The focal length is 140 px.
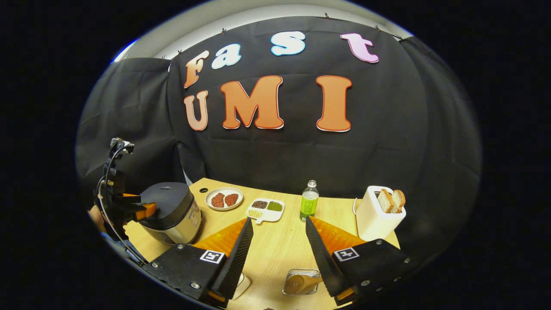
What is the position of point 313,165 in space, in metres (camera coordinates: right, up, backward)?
(0.184, -0.043, -0.656)

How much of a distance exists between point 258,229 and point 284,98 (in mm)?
643

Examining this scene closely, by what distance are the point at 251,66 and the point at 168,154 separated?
2.989ft

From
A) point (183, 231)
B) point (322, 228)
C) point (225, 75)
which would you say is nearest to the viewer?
point (322, 228)

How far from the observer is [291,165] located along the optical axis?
2.274 feet

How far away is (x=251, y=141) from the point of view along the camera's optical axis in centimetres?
71.7

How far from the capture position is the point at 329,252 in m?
0.071

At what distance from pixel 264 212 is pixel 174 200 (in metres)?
0.360

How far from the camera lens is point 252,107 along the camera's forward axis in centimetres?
64.6

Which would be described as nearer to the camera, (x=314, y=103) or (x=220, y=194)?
(x=314, y=103)

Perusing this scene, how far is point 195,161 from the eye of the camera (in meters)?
0.944

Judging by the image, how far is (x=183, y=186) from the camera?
0.405 metres

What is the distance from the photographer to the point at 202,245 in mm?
78

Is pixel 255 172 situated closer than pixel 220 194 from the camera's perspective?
No

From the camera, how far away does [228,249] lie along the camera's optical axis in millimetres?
79

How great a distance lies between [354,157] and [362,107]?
27.0cm

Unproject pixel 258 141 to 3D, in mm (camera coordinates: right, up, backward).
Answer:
(-91, 96, -708)

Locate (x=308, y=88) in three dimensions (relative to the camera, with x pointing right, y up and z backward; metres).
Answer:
(0.152, 0.362, -0.541)

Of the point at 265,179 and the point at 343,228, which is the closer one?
the point at 343,228

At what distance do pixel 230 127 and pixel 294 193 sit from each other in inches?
21.48

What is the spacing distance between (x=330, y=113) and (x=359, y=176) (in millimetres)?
369

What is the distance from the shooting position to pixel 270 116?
64.1 centimetres

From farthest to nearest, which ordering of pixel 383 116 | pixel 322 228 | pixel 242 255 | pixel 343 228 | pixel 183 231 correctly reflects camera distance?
1. pixel 383 116
2. pixel 343 228
3. pixel 183 231
4. pixel 322 228
5. pixel 242 255
